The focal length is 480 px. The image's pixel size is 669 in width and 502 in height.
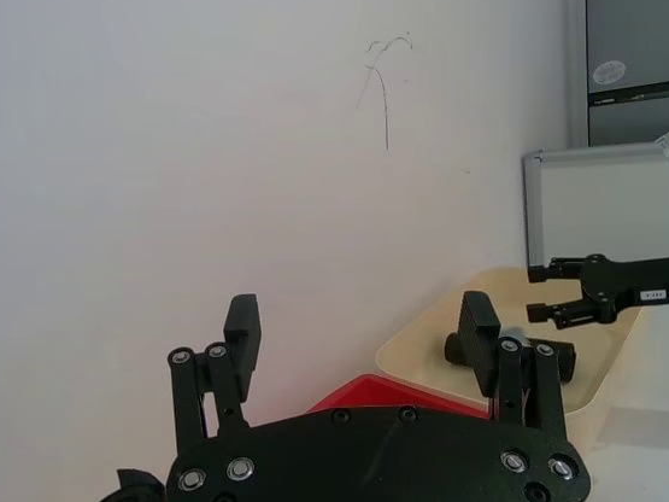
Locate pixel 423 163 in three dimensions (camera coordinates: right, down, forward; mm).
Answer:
(134, -131, 707)

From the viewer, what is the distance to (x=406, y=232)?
2.281 ft

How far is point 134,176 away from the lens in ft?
1.32

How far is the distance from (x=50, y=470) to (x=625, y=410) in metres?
0.60

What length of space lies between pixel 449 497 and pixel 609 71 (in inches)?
52.66

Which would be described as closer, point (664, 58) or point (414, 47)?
point (414, 47)

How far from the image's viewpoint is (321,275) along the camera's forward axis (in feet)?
1.89

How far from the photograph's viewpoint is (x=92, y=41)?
36.7 centimetres

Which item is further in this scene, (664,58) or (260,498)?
(664,58)

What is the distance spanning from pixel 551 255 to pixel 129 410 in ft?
2.81

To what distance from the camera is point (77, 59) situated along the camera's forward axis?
1.184 ft

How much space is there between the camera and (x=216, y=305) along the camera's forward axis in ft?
1.55

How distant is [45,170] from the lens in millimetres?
355

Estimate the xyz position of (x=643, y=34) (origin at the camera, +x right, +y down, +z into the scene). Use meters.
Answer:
(0.732, -0.513, 1.088)

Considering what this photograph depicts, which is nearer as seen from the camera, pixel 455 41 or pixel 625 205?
pixel 455 41

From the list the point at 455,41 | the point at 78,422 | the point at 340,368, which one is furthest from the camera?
the point at 455,41

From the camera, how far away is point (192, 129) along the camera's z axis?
435 millimetres

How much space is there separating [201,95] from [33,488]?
13.63 inches

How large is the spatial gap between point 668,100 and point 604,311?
0.94m

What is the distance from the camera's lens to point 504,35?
0.85 meters

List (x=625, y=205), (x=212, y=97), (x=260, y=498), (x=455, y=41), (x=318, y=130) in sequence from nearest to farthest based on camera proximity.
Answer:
(x=260, y=498), (x=212, y=97), (x=318, y=130), (x=455, y=41), (x=625, y=205)

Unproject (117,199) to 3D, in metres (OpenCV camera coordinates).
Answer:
(-0.176, -0.042, 0.394)

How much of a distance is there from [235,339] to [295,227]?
1.241 feet
